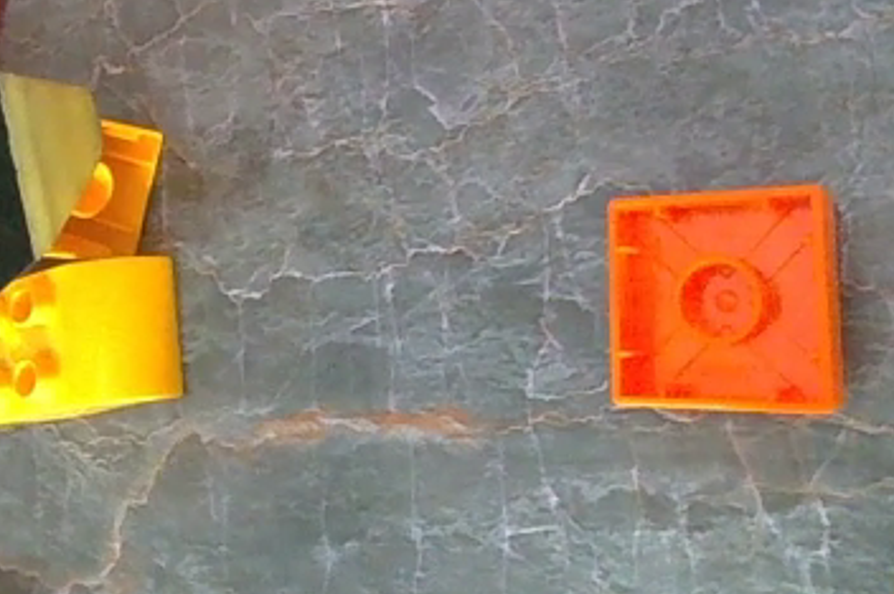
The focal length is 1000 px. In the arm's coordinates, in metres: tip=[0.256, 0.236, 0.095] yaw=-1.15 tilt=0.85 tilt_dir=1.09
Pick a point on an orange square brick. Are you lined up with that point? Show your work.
Orange square brick: pixel (730, 300)
Where the gripper would land, going straight down: (687, 488)
Error right in the image ≈ 0.010 m
Error up in the image ≈ 0.028 m
Image right, in the arm's axes = (cos(yaw), sin(yaw)) = (cos(-1.15), sin(-1.15)) = (0.408, -0.913)
Image up, in the arm's axes = (-sin(yaw), cos(yaw)) = (0.913, 0.408)
Move = error right × image right + error up × image up = 0.010 × (0.408, -0.913) + 0.028 × (0.913, 0.408) = (0.030, 0.002) m
New position = tip + move = (0.256, 0.236) + (0.030, 0.002) = (0.286, 0.238) m
Length of the move = √(0.030² + 0.002²) = 0.030 m
Lined up (within 0.02 m)? 0.030 ≥ 0.02, so no
